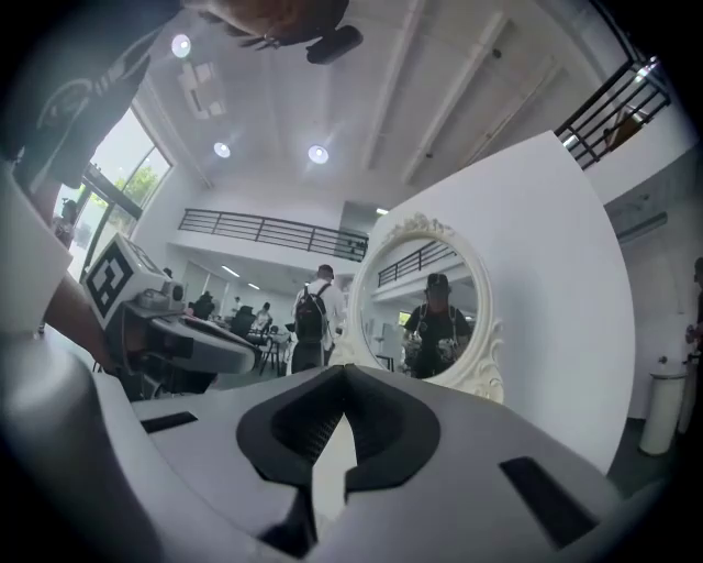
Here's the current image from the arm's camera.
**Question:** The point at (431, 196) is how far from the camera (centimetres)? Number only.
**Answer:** 148.2

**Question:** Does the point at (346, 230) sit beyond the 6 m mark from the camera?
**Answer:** no

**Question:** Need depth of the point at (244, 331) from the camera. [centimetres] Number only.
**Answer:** 270.6

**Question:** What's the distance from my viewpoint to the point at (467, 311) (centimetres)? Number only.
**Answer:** 51.0

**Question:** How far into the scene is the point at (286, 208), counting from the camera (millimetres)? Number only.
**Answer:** 4059

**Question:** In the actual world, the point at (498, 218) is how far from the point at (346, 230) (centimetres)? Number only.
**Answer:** 426.5

